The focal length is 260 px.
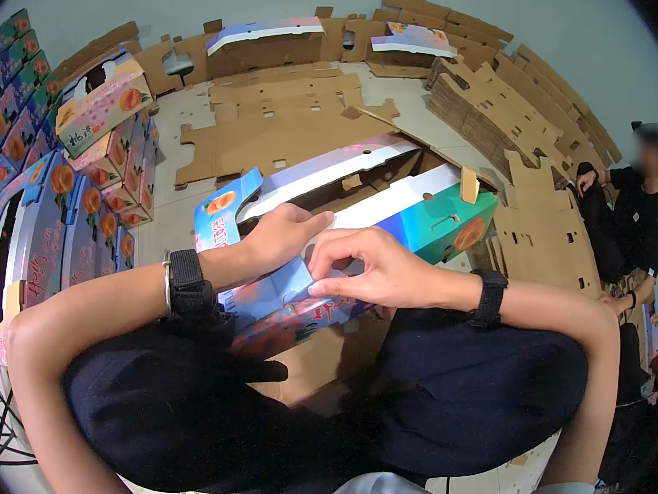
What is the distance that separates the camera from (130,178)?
19.51 inches

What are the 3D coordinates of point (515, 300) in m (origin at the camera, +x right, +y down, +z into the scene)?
(0.171, 0.049, 0.187)

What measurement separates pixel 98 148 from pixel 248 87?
684 mm

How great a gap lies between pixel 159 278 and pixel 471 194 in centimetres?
30.8

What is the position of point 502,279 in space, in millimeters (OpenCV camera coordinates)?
(154, 29, 190)

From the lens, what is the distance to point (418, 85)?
103.8cm

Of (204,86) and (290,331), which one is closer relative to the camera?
(290,331)

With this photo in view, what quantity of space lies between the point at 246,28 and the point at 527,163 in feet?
3.95

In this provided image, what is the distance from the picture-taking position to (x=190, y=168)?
0.69 metres

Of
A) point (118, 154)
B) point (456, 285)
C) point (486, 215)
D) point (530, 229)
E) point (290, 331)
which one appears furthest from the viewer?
point (530, 229)

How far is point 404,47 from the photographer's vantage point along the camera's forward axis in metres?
0.97

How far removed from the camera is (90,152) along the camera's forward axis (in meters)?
0.36

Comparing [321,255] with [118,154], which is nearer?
[321,255]

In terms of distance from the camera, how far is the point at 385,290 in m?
0.21

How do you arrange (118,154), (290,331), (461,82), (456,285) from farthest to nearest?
(461,82), (118,154), (290,331), (456,285)

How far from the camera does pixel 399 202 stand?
0.31 m

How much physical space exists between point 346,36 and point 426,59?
18.11 inches

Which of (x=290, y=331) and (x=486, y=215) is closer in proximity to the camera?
(x=290, y=331)

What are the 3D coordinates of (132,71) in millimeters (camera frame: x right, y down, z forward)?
(-433, -391, 344)

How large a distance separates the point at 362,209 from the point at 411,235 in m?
0.07

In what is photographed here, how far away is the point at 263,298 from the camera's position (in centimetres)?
24.9

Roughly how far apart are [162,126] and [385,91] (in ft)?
3.18

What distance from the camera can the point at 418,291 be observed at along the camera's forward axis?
0.694 feet
